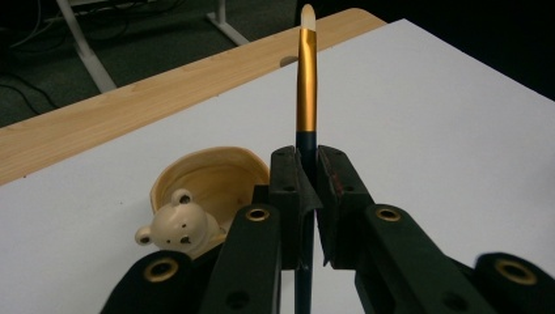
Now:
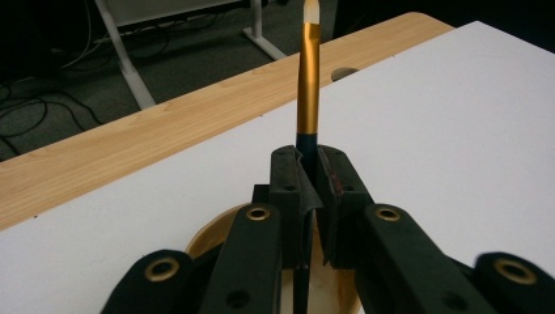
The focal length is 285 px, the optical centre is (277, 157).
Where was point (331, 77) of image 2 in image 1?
[280, 64]
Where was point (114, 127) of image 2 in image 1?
[86, 105]
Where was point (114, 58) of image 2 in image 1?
[69, 39]
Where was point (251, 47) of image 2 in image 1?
[215, 33]
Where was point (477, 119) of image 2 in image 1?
[391, 99]
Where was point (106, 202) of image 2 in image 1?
[87, 164]
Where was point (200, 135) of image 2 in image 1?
[166, 112]
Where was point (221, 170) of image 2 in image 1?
[184, 139]
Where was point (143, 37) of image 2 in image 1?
[100, 18]
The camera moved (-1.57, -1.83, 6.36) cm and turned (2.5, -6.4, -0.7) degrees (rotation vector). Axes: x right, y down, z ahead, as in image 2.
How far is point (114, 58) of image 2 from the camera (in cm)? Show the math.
In image 1: (69, 39)
Lens distortion: small
Without the rotation = (69, 39) rotated by (-2.5, 6.4, 0.7) degrees = (118, 59)
Shift in x = 118 − 114 = 4 px, too small to triangulate
Depth by eye ≈ 162.2 cm
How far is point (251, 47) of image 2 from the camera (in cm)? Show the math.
In image 1: (215, 33)
Lens distortion: small
Without the rotation = (215, 33) rotated by (-2.5, 6.4, 0.7) degrees = (250, 49)
Shift in y = 49 − 47 = 2 px, too small to triangulate
Depth by eye ≈ 170.1 cm
